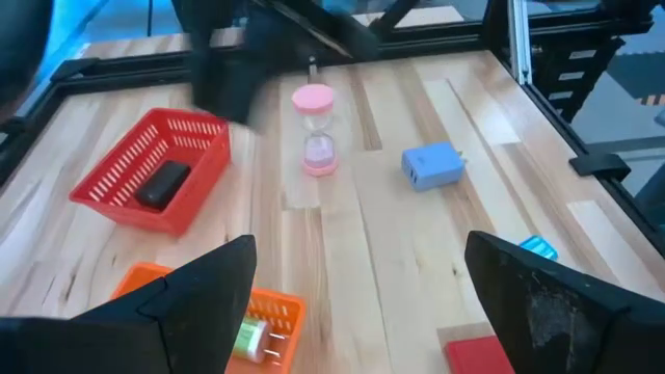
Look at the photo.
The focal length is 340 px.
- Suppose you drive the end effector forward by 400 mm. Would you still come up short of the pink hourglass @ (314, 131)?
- Nope.
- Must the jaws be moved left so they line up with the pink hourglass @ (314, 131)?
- Yep.
